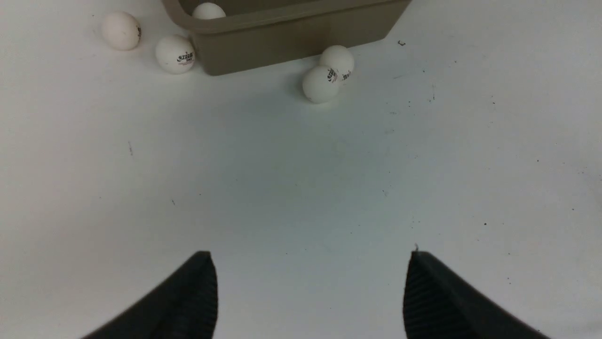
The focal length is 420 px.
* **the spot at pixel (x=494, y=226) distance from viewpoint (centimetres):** 41.2
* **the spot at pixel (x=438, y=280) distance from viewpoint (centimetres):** 9.7
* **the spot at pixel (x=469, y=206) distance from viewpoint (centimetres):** 42.1
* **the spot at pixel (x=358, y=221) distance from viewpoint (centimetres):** 39.1
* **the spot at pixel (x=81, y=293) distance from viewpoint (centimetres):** 31.8
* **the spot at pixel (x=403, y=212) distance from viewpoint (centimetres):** 40.4
